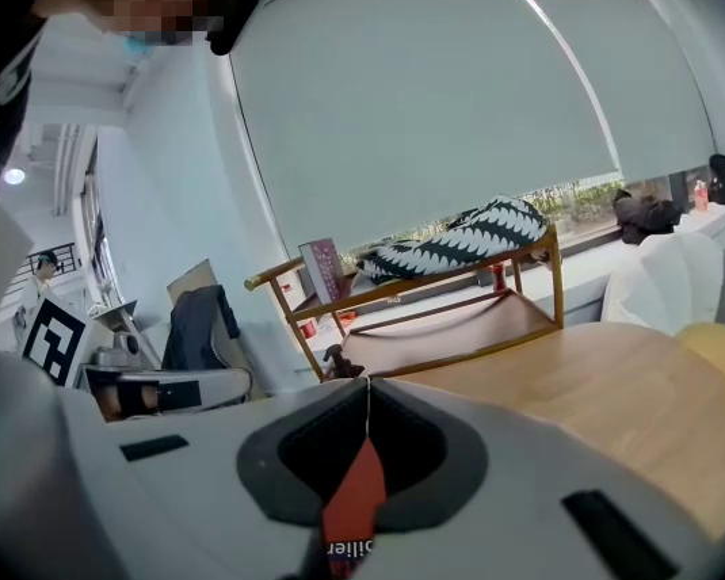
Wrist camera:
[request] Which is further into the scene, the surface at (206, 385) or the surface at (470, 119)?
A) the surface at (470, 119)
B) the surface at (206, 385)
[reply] A
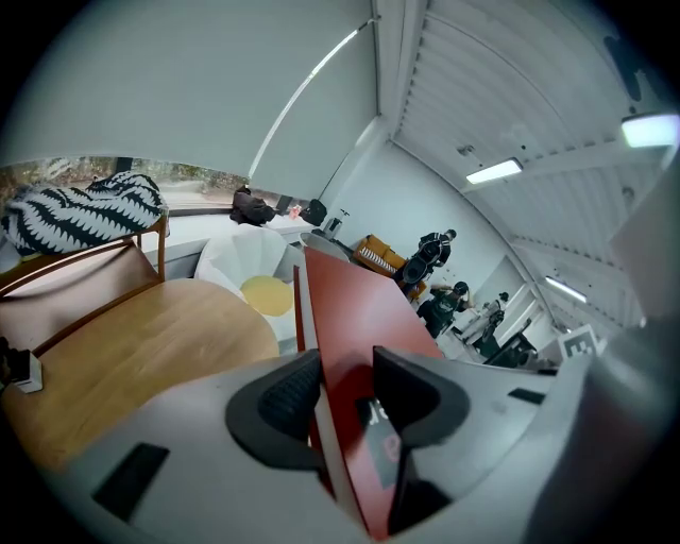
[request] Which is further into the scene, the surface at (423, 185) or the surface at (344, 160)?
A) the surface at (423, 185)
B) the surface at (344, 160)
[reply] A
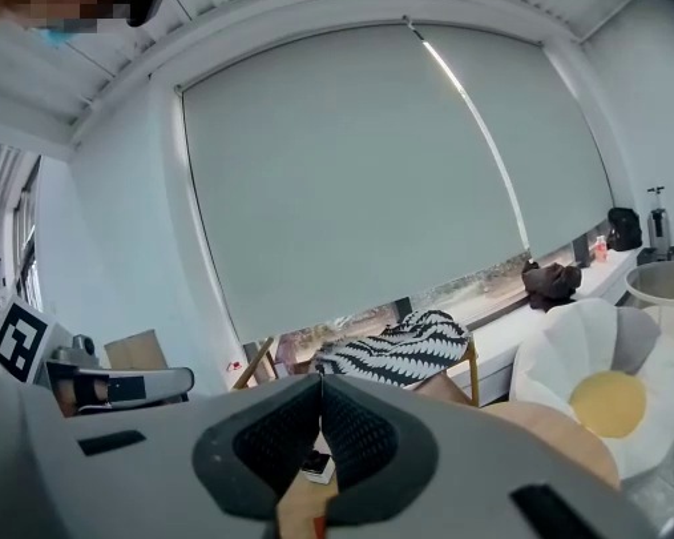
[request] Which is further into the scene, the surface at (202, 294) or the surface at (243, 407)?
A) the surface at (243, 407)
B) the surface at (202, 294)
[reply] B
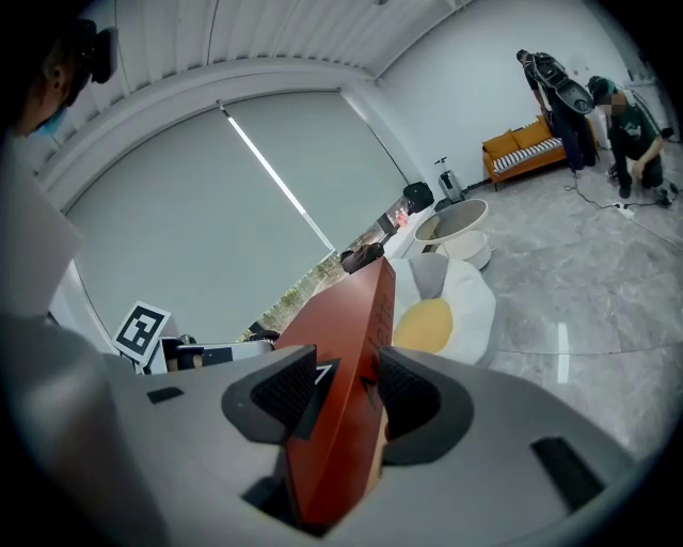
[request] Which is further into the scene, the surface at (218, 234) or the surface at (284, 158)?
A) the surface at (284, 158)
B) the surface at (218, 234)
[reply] A
